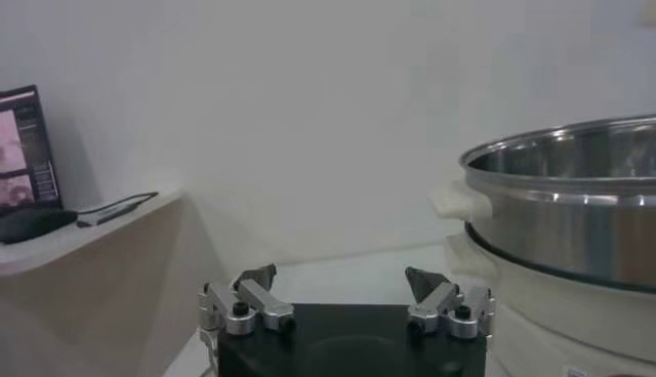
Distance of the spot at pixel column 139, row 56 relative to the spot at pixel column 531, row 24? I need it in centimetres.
74.6

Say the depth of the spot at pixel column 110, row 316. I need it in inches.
32.8

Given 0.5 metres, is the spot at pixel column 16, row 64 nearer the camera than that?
No

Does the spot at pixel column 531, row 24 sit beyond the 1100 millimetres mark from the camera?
No

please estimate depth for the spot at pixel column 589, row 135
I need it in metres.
0.407

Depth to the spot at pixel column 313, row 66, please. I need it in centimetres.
64.6

